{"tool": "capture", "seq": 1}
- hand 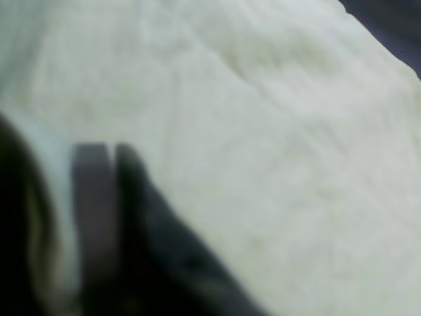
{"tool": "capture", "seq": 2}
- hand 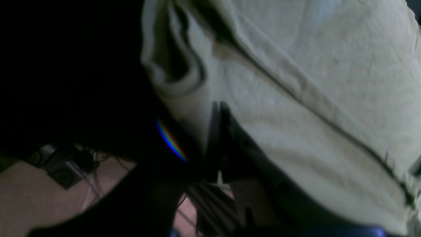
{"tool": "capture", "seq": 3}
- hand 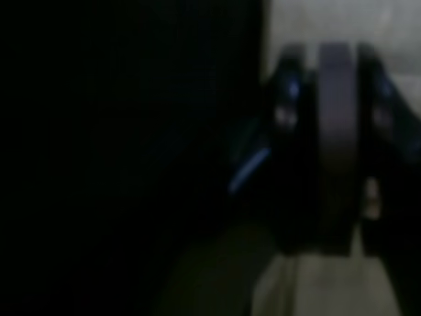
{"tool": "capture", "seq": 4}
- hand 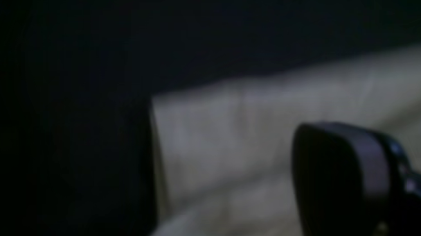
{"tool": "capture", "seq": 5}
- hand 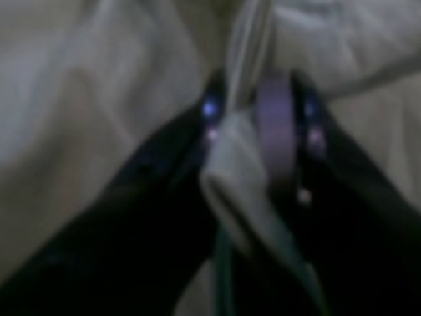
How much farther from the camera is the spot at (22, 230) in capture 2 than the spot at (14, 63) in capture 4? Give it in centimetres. 40.0 cm
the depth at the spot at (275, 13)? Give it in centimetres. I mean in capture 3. 17.1 cm
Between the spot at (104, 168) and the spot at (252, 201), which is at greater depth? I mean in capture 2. the spot at (104, 168)
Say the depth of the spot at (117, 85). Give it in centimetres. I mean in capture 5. 12.2 cm
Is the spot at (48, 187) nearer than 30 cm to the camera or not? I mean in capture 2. no
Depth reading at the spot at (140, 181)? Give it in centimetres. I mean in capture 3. 19.1 cm
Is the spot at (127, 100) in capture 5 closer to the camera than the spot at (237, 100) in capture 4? yes
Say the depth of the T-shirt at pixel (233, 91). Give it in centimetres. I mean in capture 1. 26.0 cm
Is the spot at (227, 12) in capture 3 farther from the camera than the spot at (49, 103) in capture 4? no
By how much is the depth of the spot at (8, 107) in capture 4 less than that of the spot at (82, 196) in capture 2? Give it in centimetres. 48.8 cm
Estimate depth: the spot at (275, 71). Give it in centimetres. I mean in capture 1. 28.9 cm
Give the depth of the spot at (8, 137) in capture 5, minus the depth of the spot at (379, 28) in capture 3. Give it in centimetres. -2.9 cm
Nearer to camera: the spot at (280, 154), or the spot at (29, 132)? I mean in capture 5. the spot at (280, 154)
